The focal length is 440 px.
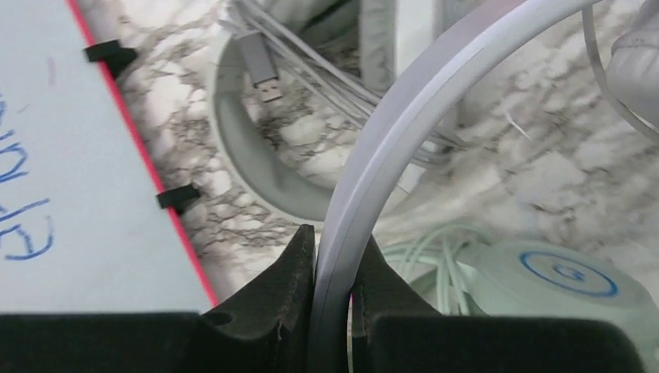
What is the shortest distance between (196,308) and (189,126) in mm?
160

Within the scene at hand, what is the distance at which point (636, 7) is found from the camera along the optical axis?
264 mm

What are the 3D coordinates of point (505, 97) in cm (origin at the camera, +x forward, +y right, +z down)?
(29.6, 12.3, -6.3)

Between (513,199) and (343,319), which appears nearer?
(343,319)

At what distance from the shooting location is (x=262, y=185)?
32.4 centimetres

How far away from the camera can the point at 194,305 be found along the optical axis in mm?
363

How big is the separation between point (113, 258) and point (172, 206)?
60 millimetres

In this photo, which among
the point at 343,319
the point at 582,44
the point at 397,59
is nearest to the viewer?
the point at 343,319

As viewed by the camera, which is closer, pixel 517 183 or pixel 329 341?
pixel 329 341

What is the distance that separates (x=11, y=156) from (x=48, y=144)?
0.026m

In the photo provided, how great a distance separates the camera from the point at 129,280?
1.160 ft

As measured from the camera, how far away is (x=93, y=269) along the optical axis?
0.348m

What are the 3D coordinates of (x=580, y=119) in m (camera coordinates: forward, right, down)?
(0.278, 0.167, -0.045)

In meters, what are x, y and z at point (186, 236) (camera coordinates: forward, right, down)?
(0.379, -0.121, 0.042)

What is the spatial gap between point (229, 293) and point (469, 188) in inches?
8.88

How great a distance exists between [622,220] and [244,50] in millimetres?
264

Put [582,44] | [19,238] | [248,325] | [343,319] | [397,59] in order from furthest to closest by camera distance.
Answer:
[19,238]
[582,44]
[397,59]
[343,319]
[248,325]

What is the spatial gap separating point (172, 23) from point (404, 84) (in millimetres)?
372

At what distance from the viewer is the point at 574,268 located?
0.239 metres

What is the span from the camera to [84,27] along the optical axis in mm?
411

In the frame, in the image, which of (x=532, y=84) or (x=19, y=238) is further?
(x=19, y=238)

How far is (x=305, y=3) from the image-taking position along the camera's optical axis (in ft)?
0.838

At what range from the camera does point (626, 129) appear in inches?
10.54
